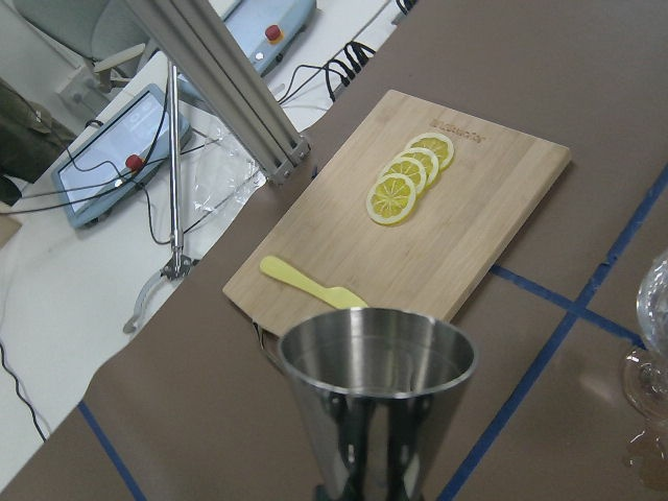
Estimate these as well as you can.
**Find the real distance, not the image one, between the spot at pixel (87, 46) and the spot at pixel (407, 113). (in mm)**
1512 millimetres

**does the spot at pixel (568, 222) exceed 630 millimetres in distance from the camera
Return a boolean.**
false

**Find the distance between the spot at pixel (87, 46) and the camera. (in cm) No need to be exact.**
165 centimetres

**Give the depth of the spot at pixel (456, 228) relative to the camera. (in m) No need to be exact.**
0.49 metres

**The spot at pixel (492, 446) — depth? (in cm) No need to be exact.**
40 centimetres

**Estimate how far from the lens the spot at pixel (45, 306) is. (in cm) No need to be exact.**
92 centimetres

